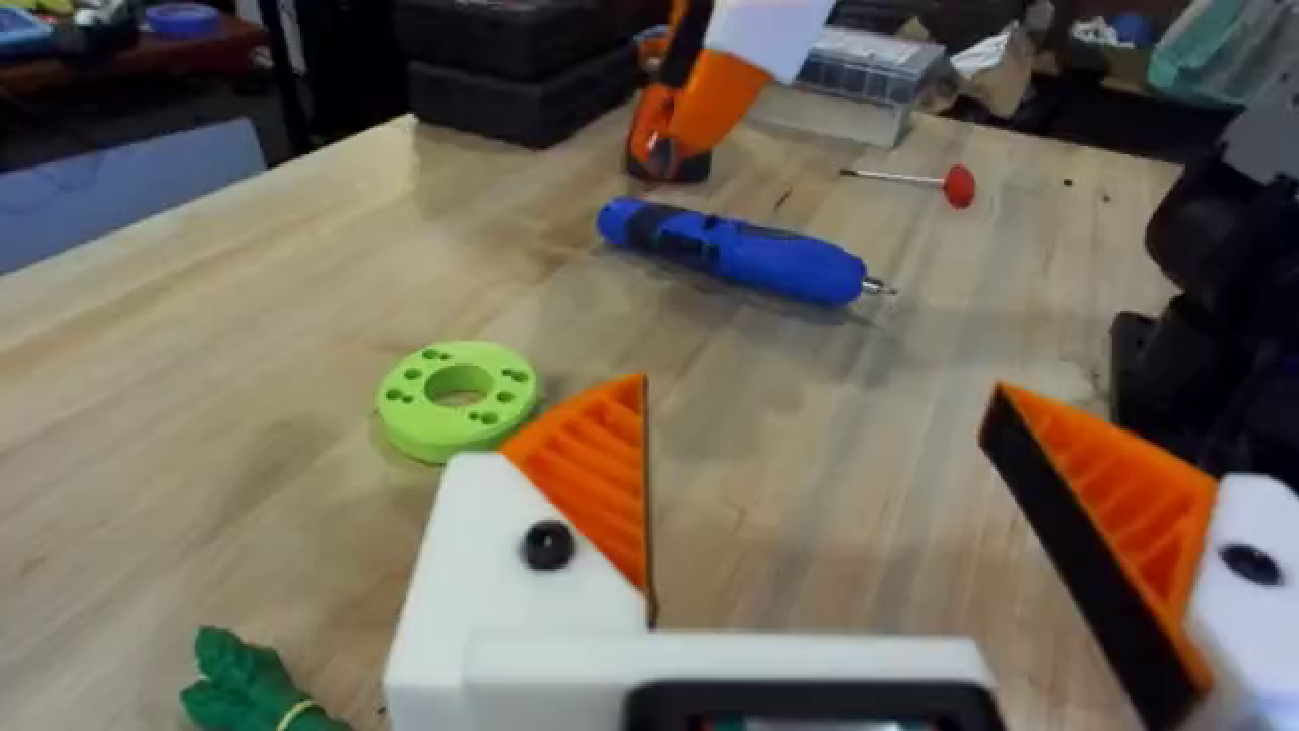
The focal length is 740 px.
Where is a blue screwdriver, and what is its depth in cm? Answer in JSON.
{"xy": [774, 260], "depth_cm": 51.8}
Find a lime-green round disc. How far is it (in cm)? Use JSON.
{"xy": [457, 392], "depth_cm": 43.4}
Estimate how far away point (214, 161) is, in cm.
144.9
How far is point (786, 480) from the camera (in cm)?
39.6
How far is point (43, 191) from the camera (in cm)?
127.4
